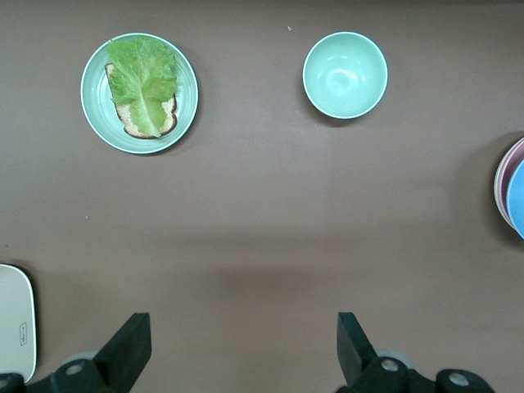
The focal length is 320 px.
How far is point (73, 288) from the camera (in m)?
0.591
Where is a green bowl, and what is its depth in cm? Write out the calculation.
Location: (345, 74)
Edges: (345, 32), (345, 118)
Size in the image = 118 - 32 = 86 px
Actual size ≈ 13.7 cm
Depth = focal length · actual size / size in the image = 320 · 13.7 / 86 = 51.0 cm
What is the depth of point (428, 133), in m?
0.560
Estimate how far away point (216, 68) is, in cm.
55.5
